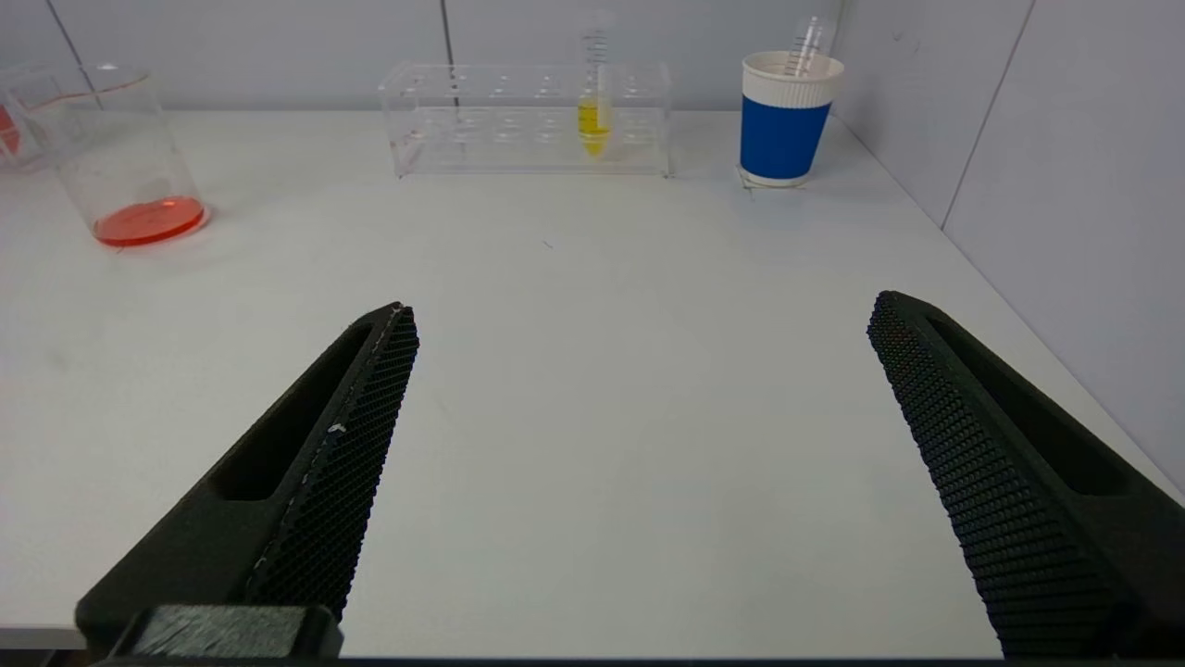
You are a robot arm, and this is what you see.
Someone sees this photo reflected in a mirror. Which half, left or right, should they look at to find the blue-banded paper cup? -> Left.
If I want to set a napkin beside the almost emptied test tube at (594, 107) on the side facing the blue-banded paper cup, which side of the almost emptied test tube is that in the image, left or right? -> Right.
